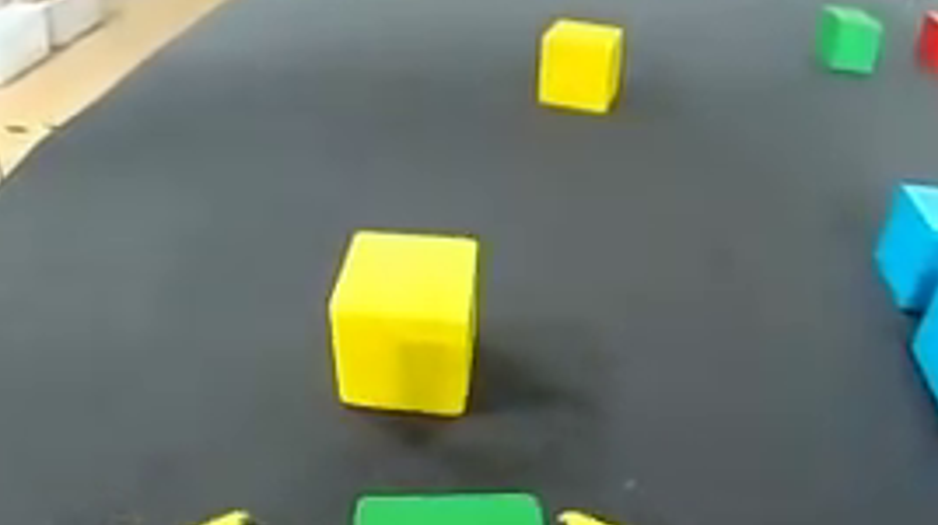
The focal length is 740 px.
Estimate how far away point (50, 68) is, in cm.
259.8
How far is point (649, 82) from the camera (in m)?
0.340
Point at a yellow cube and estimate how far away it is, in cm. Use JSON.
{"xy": [404, 299], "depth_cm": 15.7}
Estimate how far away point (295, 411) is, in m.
0.171
